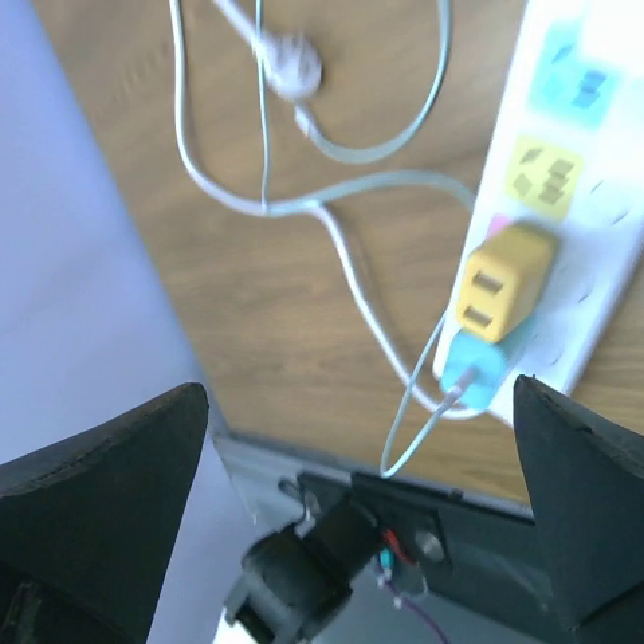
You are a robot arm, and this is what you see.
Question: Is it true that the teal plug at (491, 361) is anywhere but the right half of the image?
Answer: no

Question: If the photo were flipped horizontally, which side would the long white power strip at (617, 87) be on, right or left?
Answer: left

